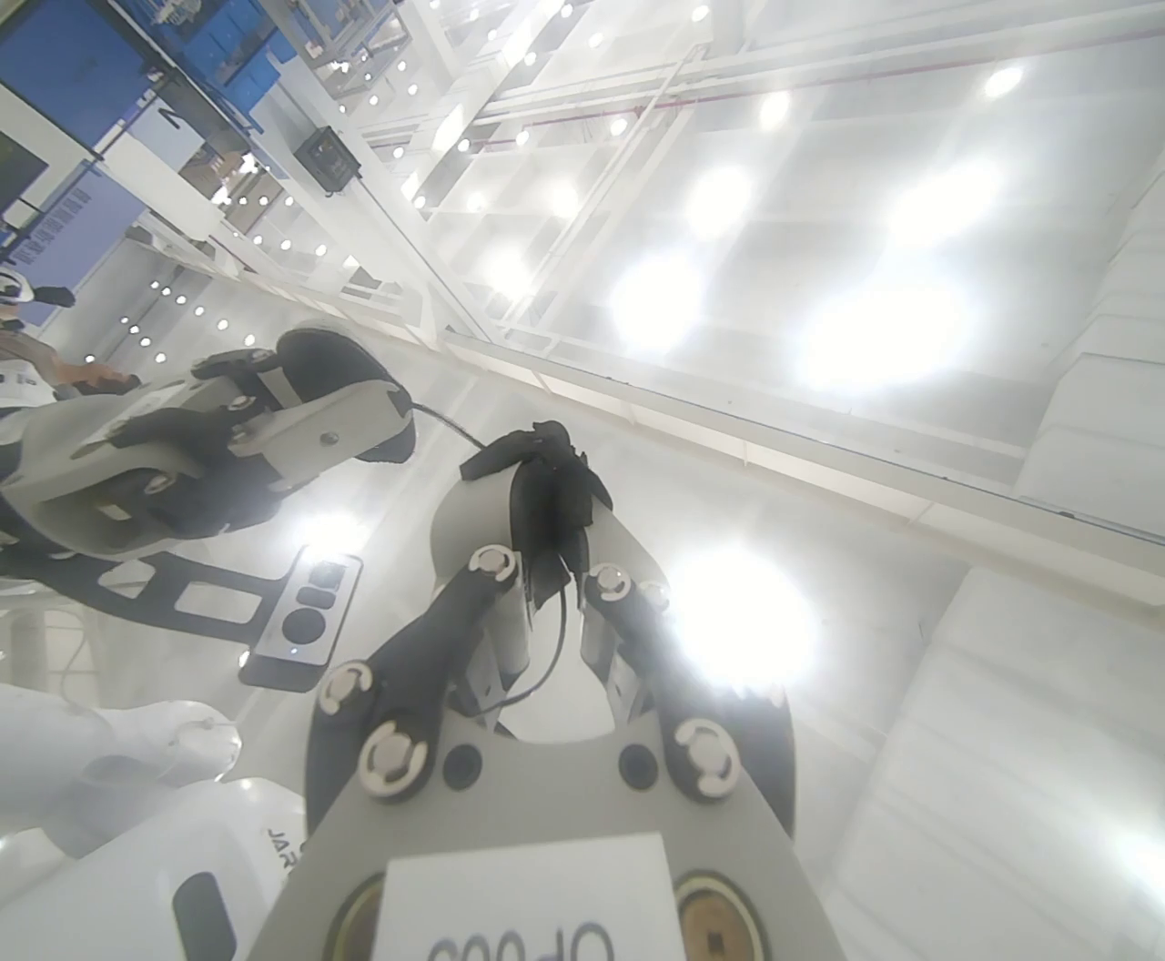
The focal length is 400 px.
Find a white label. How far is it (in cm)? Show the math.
Pixel: (601, 899)
Edges: (383, 897), (673, 897)
Apparent span = 673 − 383 = 290 px
Real span ≈ 3.7 cm
Depth = focal length × real span ÷ apparent span = 400 × 3.7 ÷ 290 = 5.1 cm
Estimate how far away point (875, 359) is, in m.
2.343
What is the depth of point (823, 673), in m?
2.311
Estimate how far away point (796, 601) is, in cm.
251.1
